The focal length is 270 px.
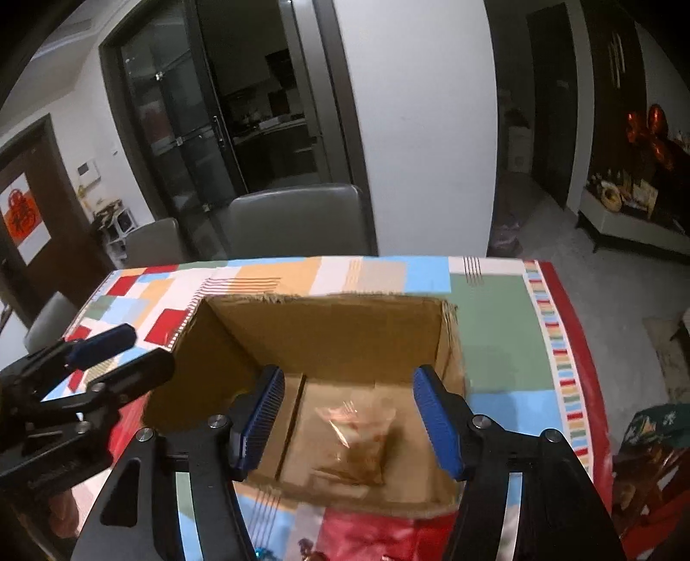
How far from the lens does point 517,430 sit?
0.750 feet

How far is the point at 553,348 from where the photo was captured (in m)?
0.29

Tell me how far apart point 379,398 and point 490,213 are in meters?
1.17

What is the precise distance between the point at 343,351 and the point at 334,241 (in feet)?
1.11

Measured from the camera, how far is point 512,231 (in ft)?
4.29

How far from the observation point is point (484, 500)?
0.05 meters

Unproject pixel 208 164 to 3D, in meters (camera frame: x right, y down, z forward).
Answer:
(-0.848, -0.807, 1.302)

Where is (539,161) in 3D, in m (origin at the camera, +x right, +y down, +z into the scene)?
(2.143, -1.533, 2.126)

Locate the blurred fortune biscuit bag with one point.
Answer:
(358, 436)

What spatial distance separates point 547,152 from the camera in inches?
74.86

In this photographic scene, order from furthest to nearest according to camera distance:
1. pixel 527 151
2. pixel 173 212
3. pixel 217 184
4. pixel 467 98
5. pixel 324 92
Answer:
pixel 527 151 > pixel 173 212 > pixel 217 184 > pixel 324 92 > pixel 467 98

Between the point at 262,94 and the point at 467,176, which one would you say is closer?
the point at 467,176

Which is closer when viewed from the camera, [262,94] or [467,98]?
[467,98]

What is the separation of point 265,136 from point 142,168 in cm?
192.2

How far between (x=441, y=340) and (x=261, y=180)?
11.271ft

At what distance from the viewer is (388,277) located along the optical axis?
0.45 meters

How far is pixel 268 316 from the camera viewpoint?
9.66 inches

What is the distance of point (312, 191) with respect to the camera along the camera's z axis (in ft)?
1.76

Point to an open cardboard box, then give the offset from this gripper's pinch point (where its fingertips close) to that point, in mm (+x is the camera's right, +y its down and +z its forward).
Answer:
[328,332], offset (-20, -4, 116)
